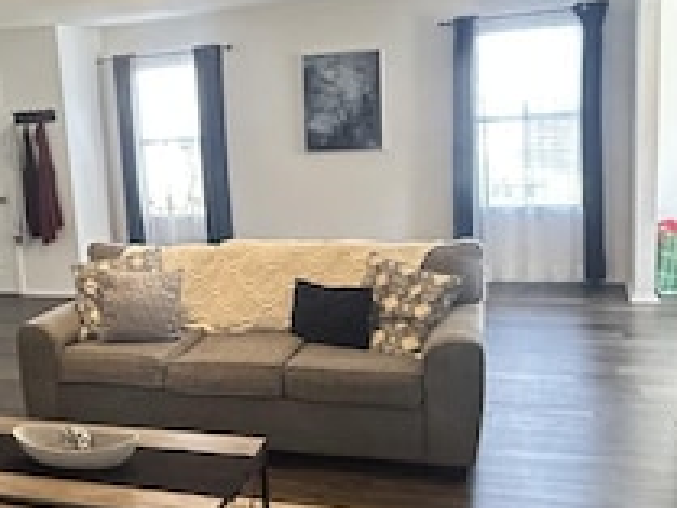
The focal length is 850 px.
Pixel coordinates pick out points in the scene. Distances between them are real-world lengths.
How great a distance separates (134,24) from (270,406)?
4.92 metres

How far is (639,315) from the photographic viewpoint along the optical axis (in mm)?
6260

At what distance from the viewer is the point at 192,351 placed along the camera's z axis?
4065 millimetres

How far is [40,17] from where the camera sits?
645cm

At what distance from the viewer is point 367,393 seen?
12.2 feet

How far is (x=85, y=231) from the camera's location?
7.52 meters

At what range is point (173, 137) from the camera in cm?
771

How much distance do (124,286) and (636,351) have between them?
3.08 metres

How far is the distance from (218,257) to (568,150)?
354 centimetres

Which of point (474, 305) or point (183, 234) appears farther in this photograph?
point (183, 234)

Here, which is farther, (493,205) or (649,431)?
(493,205)

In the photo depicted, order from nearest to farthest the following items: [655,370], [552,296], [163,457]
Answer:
[163,457]
[655,370]
[552,296]

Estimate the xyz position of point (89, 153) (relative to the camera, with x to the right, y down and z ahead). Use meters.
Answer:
(-2.34, -0.93, 7.59)

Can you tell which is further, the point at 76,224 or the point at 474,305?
the point at 76,224

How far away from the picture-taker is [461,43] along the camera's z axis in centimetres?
696

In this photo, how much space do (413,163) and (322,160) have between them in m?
0.76

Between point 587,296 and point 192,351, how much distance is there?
12.2 feet

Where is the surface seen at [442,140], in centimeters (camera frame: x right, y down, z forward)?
(77, -92, 727)

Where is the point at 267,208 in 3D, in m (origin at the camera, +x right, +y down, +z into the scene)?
(-0.69, -0.41, 7.67)

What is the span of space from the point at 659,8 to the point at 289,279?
136 inches

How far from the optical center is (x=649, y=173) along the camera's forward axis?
21.6 feet

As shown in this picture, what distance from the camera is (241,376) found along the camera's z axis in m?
3.85

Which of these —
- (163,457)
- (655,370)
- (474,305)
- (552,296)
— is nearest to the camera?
(163,457)
